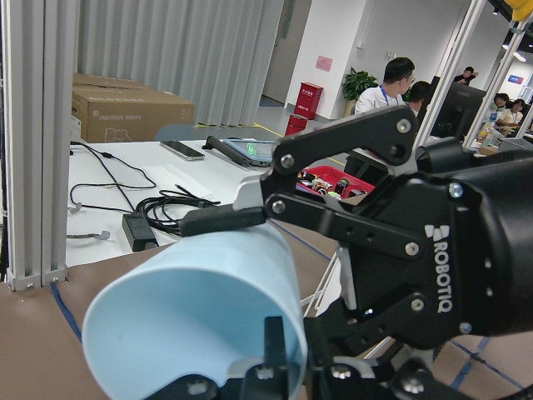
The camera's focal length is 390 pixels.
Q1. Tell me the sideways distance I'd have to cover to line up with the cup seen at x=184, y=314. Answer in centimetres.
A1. Left: 5.3 cm

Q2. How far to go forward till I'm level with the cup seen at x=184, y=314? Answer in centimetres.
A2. 2.3 cm

